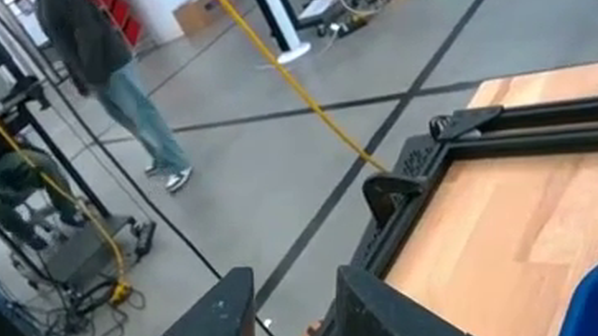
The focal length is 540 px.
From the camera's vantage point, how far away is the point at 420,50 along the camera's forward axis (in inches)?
130.74

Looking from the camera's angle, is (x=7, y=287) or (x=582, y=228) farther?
(x=7, y=287)

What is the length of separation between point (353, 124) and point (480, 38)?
846 millimetres

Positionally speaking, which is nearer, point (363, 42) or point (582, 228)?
point (582, 228)

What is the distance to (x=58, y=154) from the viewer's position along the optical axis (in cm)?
287.8

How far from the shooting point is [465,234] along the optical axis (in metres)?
0.53

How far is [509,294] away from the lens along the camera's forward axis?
0.45 metres

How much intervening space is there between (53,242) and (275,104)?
170.4cm

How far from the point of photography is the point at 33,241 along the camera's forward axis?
8.656 ft

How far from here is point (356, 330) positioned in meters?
0.09

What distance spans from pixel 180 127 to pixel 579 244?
4.01m

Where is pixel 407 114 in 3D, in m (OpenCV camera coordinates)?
(0.529, -0.260, 2.734)

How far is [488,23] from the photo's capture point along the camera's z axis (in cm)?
317.2

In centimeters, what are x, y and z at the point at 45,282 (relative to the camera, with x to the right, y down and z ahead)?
(-137.9, 62.0, 273.6)

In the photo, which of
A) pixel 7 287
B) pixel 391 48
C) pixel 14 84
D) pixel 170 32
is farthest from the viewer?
pixel 170 32

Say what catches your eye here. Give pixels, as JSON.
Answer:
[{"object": "person", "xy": [86, 37]}]

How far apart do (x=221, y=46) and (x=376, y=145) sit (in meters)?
3.43

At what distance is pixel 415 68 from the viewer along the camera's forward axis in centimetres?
314.6
